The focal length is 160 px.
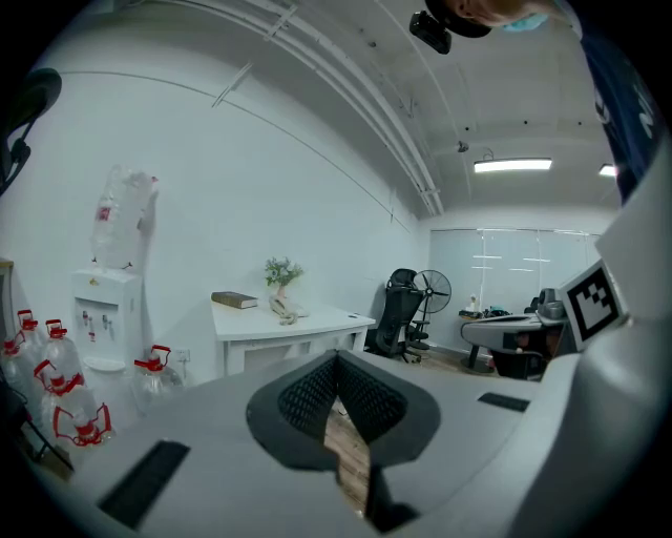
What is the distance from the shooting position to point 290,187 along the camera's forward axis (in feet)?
3.958

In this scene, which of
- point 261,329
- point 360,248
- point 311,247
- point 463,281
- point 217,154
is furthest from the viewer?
point 463,281

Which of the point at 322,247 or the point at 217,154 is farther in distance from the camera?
the point at 322,247

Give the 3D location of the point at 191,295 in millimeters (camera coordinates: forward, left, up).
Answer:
(769, 862, -153)

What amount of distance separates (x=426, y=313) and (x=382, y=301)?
1.154 metres

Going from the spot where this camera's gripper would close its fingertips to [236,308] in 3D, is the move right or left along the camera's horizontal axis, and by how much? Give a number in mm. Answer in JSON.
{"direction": "left", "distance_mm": 518}

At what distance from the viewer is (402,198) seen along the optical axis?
2.774 metres

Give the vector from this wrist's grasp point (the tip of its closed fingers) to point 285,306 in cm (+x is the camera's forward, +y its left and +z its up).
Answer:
(66.5, 25.5, -12.7)

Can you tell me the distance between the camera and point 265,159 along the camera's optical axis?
1033 millimetres

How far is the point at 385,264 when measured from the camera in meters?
2.317

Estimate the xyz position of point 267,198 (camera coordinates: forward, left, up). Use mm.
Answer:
(1082, 501, 545)

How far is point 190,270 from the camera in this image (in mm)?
764

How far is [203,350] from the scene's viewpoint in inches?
31.46

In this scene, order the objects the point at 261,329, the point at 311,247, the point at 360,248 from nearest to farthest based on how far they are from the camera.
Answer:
the point at 261,329 → the point at 311,247 → the point at 360,248

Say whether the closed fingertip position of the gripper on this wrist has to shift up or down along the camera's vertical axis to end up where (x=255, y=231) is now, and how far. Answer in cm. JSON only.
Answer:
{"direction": "up", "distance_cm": 33.0}

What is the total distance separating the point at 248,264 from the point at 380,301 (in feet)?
6.086

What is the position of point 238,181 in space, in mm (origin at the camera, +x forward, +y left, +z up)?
(926, 662, 623)

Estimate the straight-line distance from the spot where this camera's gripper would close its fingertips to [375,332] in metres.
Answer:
1.694

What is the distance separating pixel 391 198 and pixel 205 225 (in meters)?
2.547

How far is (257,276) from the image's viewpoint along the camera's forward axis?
106.9cm

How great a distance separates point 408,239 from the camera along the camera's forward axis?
296.9 cm

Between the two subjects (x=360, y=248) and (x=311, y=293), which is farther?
(x=360, y=248)

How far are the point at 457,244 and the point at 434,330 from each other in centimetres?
178.1

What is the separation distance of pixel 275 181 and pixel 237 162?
1.041 feet

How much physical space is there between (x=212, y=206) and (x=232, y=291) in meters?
0.571

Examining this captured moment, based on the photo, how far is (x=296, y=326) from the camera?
67.1 cm

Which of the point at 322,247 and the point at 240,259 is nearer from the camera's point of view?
the point at 240,259
